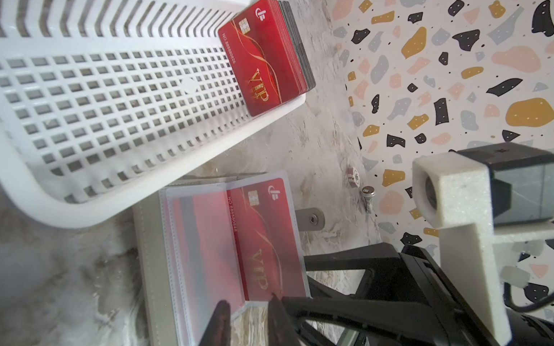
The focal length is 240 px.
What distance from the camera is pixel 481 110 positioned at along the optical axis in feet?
1.833

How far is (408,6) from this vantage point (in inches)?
23.49

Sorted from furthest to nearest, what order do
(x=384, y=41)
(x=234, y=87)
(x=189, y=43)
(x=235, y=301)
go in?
(x=384, y=41) → (x=234, y=87) → (x=189, y=43) → (x=235, y=301)

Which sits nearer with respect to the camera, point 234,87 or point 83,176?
point 83,176

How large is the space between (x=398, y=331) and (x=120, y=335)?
0.144 meters

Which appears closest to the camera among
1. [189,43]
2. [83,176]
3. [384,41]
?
[83,176]

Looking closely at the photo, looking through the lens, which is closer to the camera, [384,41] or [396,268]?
[396,268]

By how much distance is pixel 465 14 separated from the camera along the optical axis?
0.554 m

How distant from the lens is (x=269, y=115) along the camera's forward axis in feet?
0.696

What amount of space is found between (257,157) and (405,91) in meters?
0.513

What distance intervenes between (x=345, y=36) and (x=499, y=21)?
29.2 cm

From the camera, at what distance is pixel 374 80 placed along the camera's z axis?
2.118ft

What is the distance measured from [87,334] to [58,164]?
0.080m

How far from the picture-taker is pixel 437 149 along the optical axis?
601 mm

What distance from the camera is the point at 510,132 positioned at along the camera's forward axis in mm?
543

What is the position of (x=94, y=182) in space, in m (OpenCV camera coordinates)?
(-0.101, 0.005, 0.122)

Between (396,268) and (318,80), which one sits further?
(318,80)

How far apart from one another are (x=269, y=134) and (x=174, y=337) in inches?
8.04

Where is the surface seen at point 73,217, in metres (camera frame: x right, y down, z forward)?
(-0.076, 0.015, 0.082)

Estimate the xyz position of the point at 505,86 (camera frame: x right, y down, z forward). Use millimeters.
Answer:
(444, -160, 539)

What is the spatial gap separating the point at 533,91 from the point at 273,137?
54.7cm

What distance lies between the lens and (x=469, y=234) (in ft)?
0.427

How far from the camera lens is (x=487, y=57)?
0.546m
